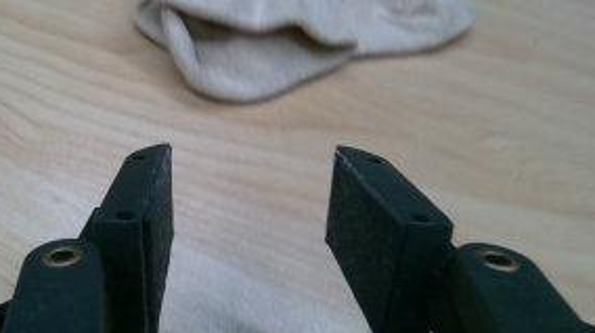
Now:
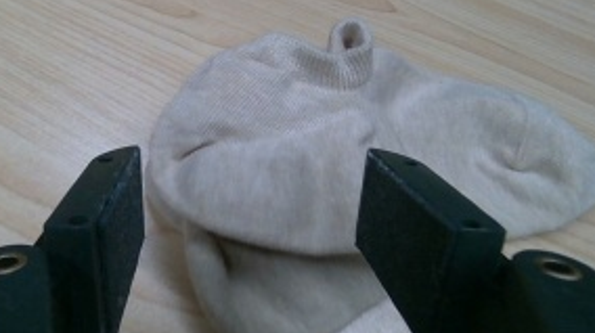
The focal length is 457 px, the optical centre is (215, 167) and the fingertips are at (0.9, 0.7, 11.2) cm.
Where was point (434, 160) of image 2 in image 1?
[345, 9]
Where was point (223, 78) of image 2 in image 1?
out of view
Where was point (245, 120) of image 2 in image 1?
out of view
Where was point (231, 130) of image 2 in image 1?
out of view
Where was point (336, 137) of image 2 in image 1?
out of view
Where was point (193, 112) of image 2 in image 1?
out of view
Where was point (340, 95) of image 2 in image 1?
out of view
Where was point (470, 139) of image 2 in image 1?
[372, 0]
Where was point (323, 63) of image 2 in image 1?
out of view
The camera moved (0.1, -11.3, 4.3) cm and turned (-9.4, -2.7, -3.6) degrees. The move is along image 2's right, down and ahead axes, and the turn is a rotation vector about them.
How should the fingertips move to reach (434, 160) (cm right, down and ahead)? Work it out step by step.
Match in image 1: (345, 9)
Lens distortion: small
Corrected for the turn = (345, 9) rotated by (9.4, 2.7, 3.6) degrees = (392, -74)
Disparity in y = -74 - 160 = -234 px
Pixels from centre = -74 - 167 = -241 px
Depth = (focal length × move down - pixels from centre × move ahead) / disparity = (457 × (-11.3) - (-241) × 4.3) / (-234) = (-5164.1 - (-1036.3)) / (-234) = -4127.8 / (-234) = 17.6 cm
Right of the camera = (x - centre x) × depth / focal length = (434 - 215) × 17.6 / 457 = 8.4 cm
Down from the camera = (y - centre y) × depth / focal length = (160 - 167) × 17.6 / 457 = -0.3 cm
Offset = (right, down, depth) - fingertips = (8.4, -0.3, 17.6) - (0.9, 0.7, 11.2) = (7.5, -1.0, 6.4) cm
Between the fingers? no
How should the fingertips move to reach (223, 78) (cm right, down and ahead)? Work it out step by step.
Match in image 1: out of view, so can't triangulate
Depth by eye ≈ 14.5 cm
Right of the camera = (x - centre x) × depth / focal length = (223 - 215) × 14.5 / 457 = 0.3 cm
Down from the camera = (y - centre y) × depth / focal length = (78 - 167) × 14.5 / 457 = -2.8 cm
Offset = (right, down, depth) - fingertips = (0.3, -2.8, 14.5) - (0.9, 0.7, 11.2) = (-0.6, -3.5, 3.3) cm
Between the fingers? no
